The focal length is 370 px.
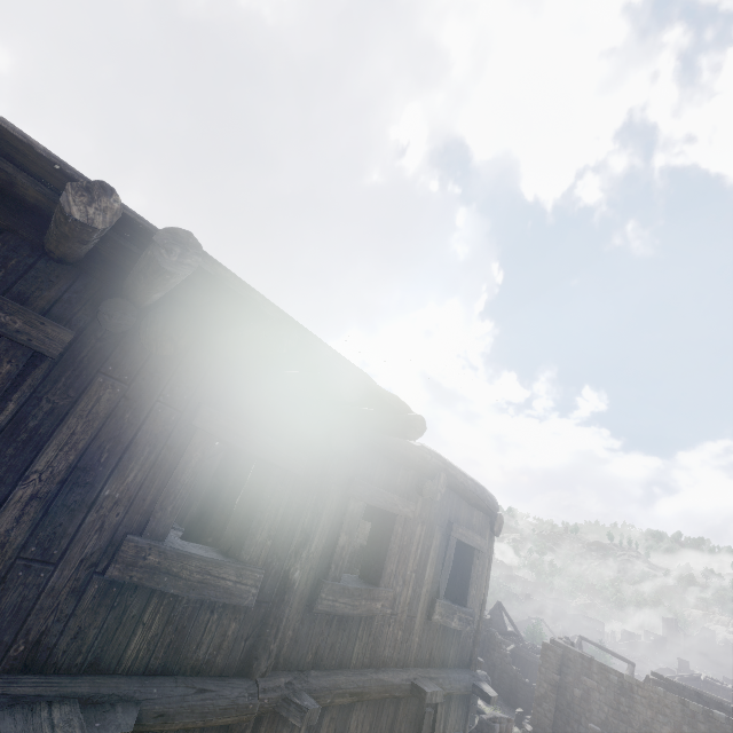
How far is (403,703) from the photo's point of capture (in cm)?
485

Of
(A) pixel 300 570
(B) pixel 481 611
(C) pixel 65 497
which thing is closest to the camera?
(C) pixel 65 497

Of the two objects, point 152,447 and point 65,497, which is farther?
point 152,447

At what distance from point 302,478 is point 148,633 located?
1.77 m

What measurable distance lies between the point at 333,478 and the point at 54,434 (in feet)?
8.77

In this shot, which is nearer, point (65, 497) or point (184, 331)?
point (65, 497)

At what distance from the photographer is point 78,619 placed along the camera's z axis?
257 centimetres

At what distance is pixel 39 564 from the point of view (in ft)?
8.01

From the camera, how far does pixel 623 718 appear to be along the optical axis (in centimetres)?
2162

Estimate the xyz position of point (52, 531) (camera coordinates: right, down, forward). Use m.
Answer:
(-2.15, 1.13, 2.50)

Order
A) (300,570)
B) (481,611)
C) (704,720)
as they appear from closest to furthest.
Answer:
(300,570), (481,611), (704,720)

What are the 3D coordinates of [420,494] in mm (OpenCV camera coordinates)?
(797, 1870, 5367)

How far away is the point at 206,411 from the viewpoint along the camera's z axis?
3.25 meters

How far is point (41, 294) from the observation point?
2566 millimetres

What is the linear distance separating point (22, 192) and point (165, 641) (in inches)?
133

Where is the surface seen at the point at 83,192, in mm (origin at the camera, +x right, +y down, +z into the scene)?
(-1359, -832, 1757)

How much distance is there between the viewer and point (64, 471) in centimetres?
259

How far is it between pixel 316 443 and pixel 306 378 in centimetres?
126

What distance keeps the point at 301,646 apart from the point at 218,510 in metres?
2.30

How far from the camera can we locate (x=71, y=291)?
269 centimetres

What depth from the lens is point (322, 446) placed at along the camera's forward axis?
4.29 m

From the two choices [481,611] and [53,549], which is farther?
[481,611]

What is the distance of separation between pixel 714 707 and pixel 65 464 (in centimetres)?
4195
